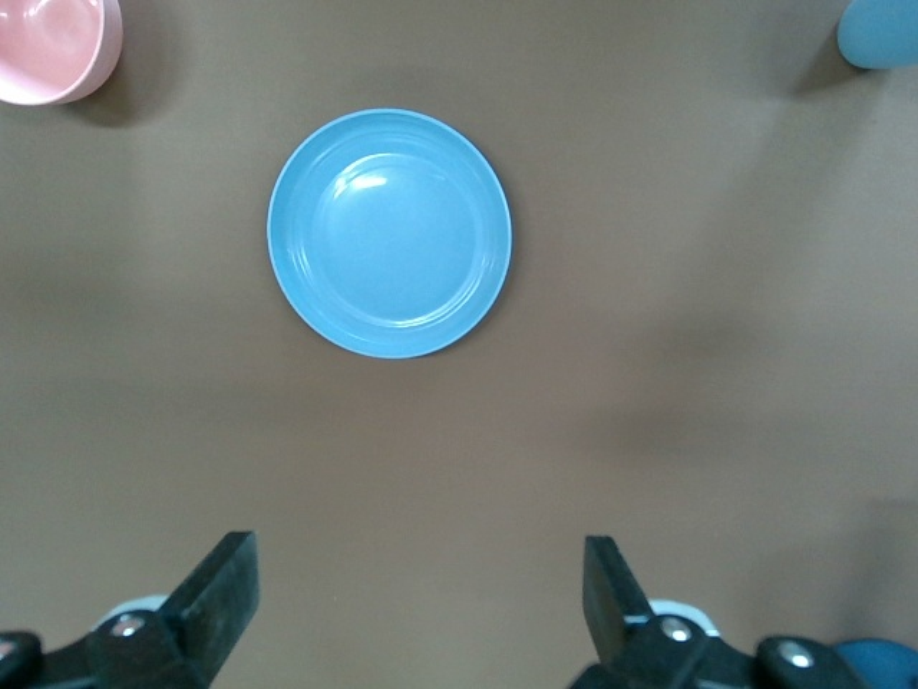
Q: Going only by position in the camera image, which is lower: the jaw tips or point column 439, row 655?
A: point column 439, row 655
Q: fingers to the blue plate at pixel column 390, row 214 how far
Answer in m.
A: around 0.346 meters
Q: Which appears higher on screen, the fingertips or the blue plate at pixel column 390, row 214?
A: the blue plate at pixel column 390, row 214
